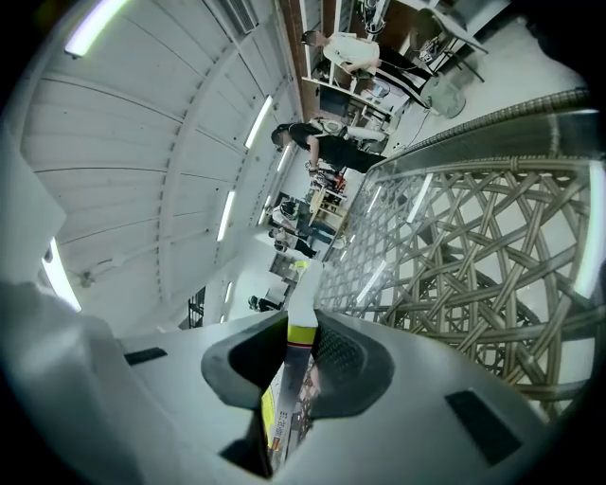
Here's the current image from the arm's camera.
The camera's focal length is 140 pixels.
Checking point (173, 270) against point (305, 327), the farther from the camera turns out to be point (173, 270).
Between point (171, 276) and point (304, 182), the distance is 4.27 m.
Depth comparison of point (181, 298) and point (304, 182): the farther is point (304, 182).
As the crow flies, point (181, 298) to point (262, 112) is 4.70 m.
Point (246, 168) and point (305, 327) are 3.84 m apart.
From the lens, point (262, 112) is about 2.52 m away.
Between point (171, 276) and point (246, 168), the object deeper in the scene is point (246, 168).
